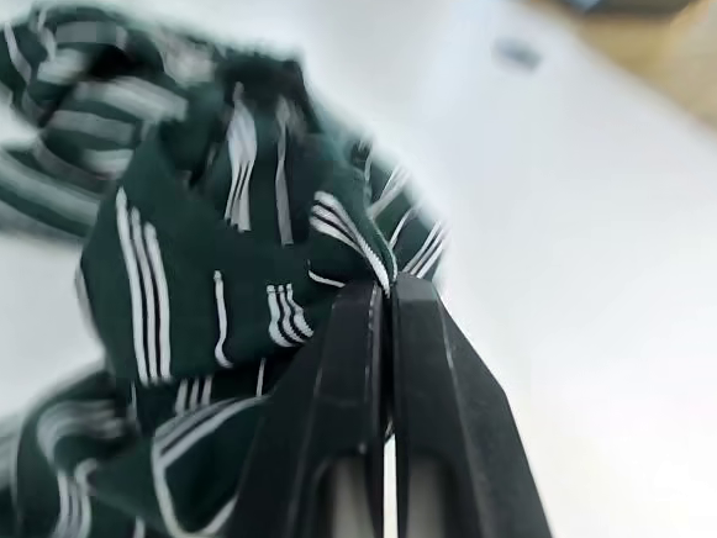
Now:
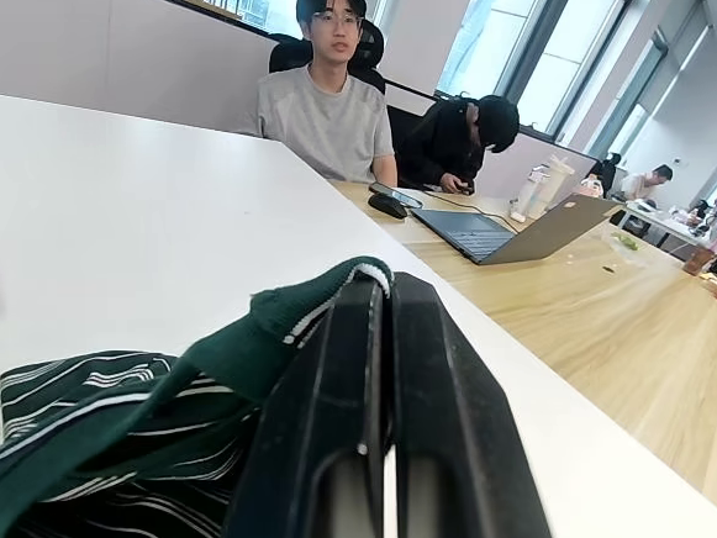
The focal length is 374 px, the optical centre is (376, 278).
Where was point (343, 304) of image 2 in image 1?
on the gripper
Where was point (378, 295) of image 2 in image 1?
on the gripper
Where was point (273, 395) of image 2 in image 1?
on the gripper
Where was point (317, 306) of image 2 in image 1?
on the gripper
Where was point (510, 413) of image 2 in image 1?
on the gripper
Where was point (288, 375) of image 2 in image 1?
on the gripper
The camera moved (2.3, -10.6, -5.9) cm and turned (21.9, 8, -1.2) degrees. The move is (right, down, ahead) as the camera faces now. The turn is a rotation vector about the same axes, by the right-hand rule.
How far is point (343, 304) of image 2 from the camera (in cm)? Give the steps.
Match in image 1: it moves with the camera, so can't triangulate
Depth by eye ≈ 7.5 cm
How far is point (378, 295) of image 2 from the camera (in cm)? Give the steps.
Match in image 1: it moves with the camera, so can't triangulate
Depth by eye ≈ 8.1 cm
